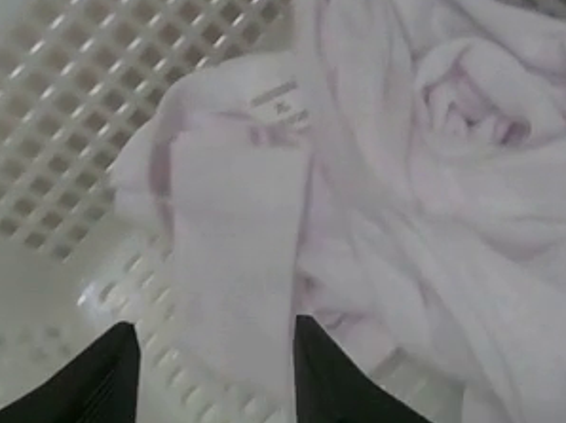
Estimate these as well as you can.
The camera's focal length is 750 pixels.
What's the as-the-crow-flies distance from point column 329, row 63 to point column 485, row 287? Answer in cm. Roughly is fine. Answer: 9 cm
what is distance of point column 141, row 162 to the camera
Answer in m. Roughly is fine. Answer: 0.27 m
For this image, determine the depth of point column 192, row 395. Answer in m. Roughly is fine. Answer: 0.28 m
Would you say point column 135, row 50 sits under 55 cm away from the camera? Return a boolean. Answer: True
